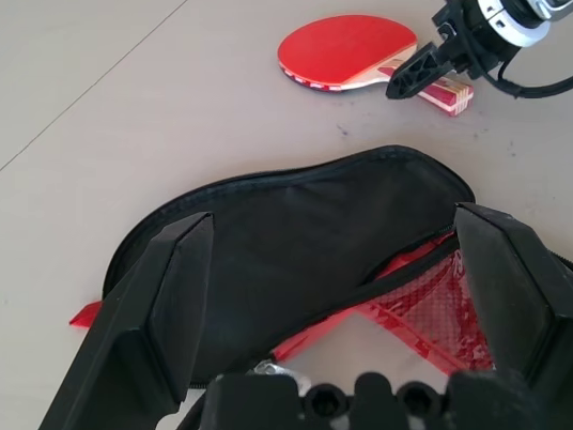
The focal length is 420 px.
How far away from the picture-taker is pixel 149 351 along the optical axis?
0.081 m

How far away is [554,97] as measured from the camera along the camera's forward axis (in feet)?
1.287

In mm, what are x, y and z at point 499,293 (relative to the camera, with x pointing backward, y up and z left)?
(-92, -18, -48)

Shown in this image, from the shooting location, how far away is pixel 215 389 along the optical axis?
0.211ft

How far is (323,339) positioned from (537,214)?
0.186 meters

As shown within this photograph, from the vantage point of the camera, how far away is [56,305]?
0.326 m

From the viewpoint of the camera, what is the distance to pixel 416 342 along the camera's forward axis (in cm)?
24.0

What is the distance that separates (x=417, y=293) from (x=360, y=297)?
37 mm

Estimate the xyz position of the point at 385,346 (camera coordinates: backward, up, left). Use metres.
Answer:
(-0.259, -0.081, -0.061)

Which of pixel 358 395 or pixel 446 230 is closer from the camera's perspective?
pixel 358 395

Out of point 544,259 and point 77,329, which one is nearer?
point 544,259

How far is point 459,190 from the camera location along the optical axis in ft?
1.040

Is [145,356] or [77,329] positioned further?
[77,329]

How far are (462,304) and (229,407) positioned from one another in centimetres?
22.7

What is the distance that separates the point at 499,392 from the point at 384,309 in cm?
20.3

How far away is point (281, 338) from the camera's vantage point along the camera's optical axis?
26.2 centimetres

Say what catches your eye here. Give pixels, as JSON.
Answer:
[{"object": "open case", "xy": [303, 259]}]

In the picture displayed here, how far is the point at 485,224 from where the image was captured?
10.2cm
